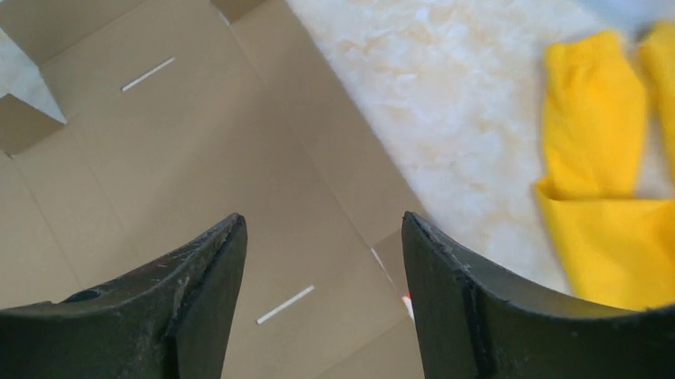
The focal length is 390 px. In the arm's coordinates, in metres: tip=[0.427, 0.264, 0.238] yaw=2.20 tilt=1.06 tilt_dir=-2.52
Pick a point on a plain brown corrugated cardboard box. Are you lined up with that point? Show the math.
Plain brown corrugated cardboard box: at (236, 134)
Going straight down, the gripper lands at: (324, 233)
Error right in the image: about -0.083 m
Error up in the image: about 0.092 m
Image right, in the arm's axes = (cos(yaw), sin(yaw)) = (cos(2.20), sin(2.20)) = (-0.589, 0.808)
Image up, in the arm's axes = (-sin(yaw), cos(yaw)) = (-0.808, -0.589)
Move = error right * image right + error up * image up = -0.083 * (-0.589, 0.808) + 0.092 * (-0.808, -0.589) = (-0.025, -0.121) m
New position = tip + move = (0.427, 0.264) + (-0.025, -0.121) = (0.402, 0.143) m
Distance to move = sqrt((-0.025)^2 + (-0.121)^2) = 0.124 m
Lined up (within 0.02 m)? 0.124 >= 0.02, so no
